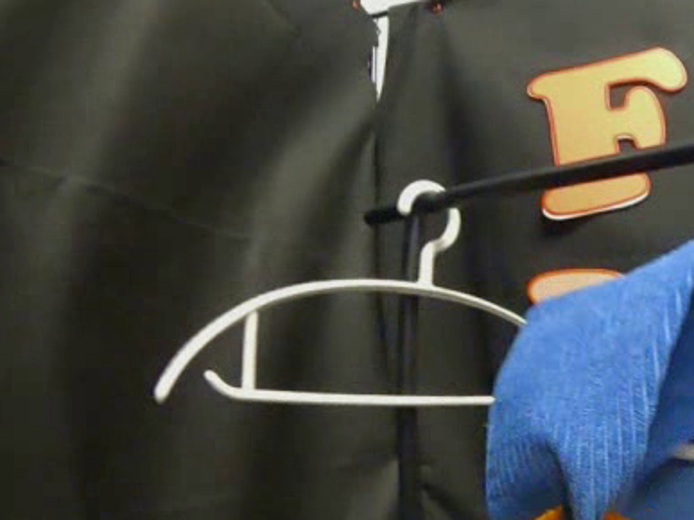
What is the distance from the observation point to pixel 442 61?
3.745 feet

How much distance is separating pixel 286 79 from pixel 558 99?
49.3cm

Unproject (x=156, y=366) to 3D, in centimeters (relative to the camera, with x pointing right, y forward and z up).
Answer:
(-23.4, 64.4, -13.6)

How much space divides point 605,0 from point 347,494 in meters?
1.160

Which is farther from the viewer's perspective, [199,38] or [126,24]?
[199,38]

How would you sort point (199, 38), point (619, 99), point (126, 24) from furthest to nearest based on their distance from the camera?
point (619, 99), point (199, 38), point (126, 24)

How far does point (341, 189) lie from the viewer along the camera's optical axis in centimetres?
104.1

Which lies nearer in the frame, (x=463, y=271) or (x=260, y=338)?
(x=260, y=338)

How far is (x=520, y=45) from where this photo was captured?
3.414ft

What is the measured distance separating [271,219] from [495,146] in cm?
44.6

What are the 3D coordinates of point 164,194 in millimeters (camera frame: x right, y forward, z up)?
(-233, 684, 85)

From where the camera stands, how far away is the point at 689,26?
2.790ft

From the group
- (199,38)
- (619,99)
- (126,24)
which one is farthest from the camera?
(619,99)

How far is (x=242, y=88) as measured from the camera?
2.716ft

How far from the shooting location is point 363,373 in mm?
989

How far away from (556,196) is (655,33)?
0.426 m

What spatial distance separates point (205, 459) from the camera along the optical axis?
675 millimetres

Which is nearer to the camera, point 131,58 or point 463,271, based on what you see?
point 131,58

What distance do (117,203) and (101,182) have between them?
3.5cm

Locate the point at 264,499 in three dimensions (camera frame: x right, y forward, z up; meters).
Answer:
(-0.144, 0.742, -0.367)

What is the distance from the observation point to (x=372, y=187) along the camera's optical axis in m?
1.120

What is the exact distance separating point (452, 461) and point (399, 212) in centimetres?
67.3

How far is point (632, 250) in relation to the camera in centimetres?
80.7
